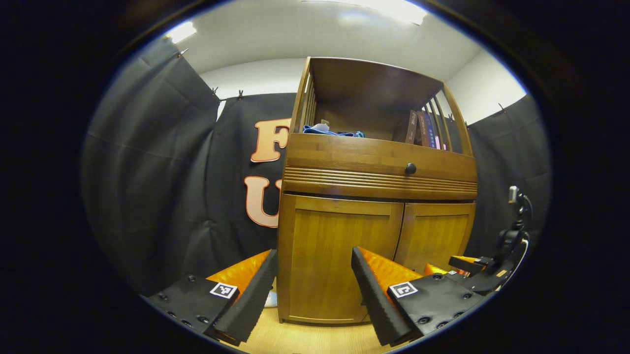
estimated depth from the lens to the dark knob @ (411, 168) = 0.291 metres
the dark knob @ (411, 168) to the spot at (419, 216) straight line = 0.125 metres
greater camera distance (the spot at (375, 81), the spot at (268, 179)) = the spot at (268, 179)
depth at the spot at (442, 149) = 0.462 metres
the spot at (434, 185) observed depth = 0.294 metres
